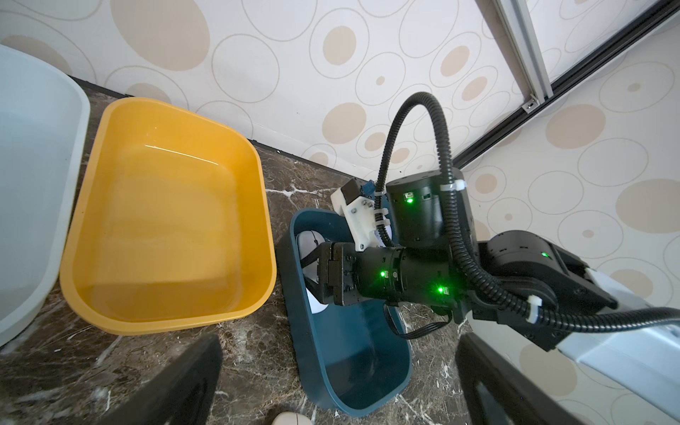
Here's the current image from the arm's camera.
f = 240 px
Input: how far left-right is the yellow bin at (168, 263) relative to the hand
A rough figure will do. Spell it out.
Output: Left by eighteen centimetres.
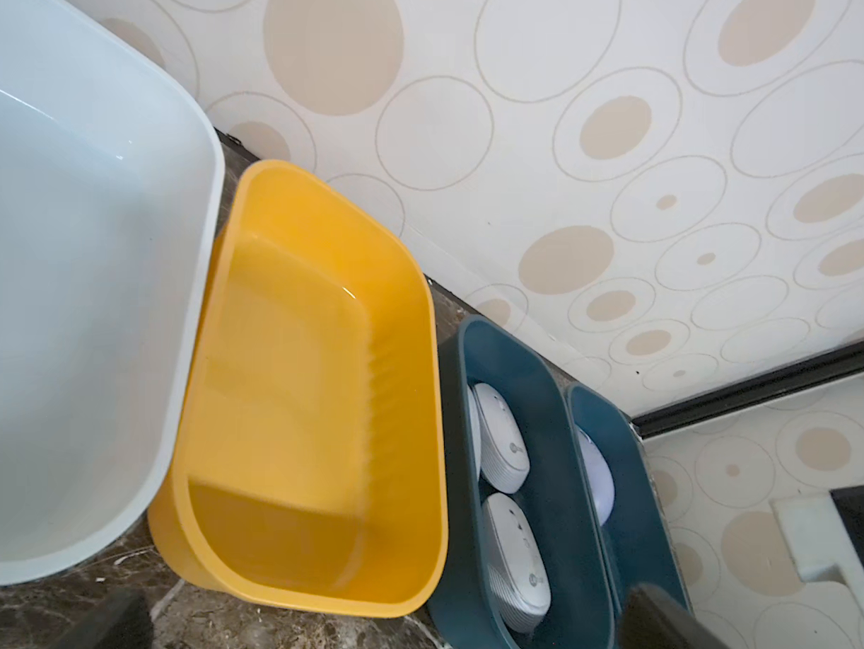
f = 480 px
Input: how far left-right is the yellow bin at (295, 514) relative to the hand
A rough figure will do. Spell it out.
Output: Left by five centimetres.
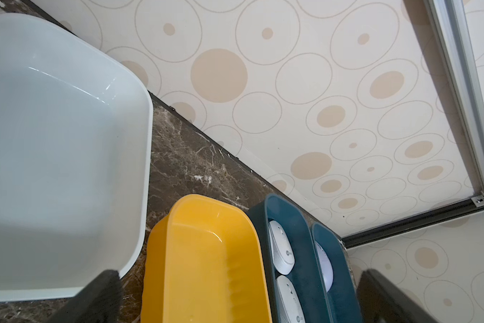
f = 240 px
Input: how far left-right is the yellow bin at (206, 316) relative to the hand
A rough figure will do. Spell it out.
Output: Left by four centimetres.
